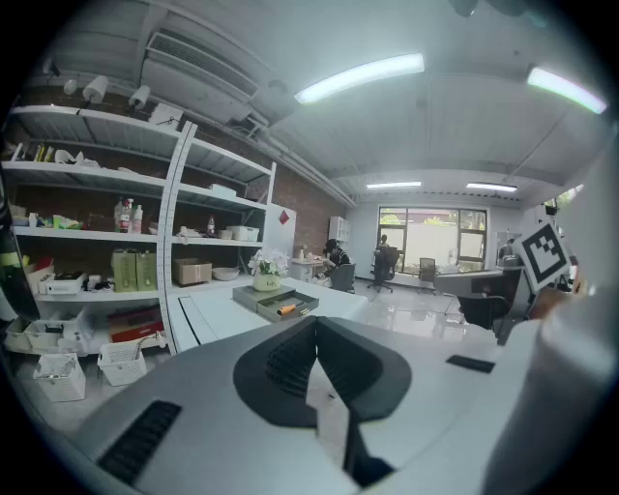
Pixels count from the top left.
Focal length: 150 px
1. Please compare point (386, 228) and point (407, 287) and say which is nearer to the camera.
point (407, 287)
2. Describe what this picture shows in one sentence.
A fisheye view past a dark gripper shows a bright room with loaded shelves on the left, a white table holding a flower pot and a grey tray with an orange object, and desks and chairs near a window.
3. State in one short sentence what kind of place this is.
It is an indoor workspace or office with storage shelves, desks and a large window.
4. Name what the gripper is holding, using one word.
Nothing
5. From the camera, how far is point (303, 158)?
9.4 ft
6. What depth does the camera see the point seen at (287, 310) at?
1.7 ft
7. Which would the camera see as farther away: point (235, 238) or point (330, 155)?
point (330, 155)
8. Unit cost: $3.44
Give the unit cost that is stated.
$3.44 per unit
